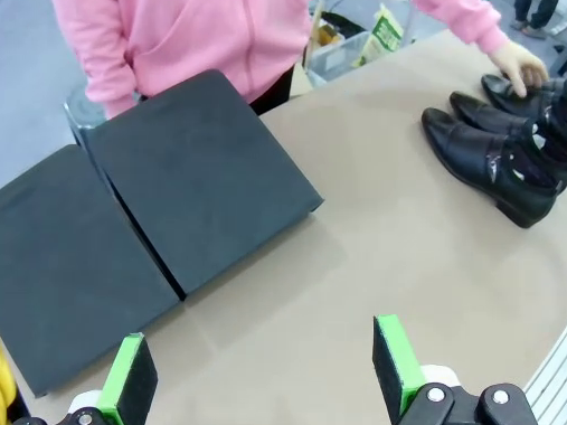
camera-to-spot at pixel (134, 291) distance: 44.0 centimetres
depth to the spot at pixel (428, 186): 62.8 centimetres
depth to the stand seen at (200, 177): 50.3 centimetres
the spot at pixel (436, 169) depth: 64.7 centimetres
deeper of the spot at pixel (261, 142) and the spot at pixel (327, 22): the spot at pixel (327, 22)
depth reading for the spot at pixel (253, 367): 47.5 centimetres
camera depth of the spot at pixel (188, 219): 48.3 centimetres
